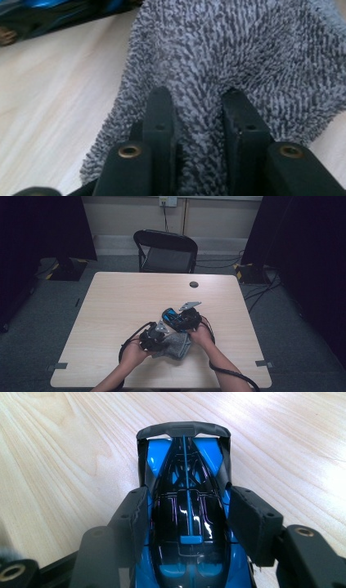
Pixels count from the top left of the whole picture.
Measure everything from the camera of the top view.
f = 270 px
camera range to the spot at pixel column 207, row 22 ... 9.1 centimetres
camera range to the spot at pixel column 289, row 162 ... 6.7 centimetres
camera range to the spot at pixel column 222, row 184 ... 8.2 centimetres
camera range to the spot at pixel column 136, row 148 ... 7.0 centimetres
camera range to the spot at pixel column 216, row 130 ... 8.6 centimetres
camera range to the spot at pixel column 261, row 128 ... 7.3 centimetres
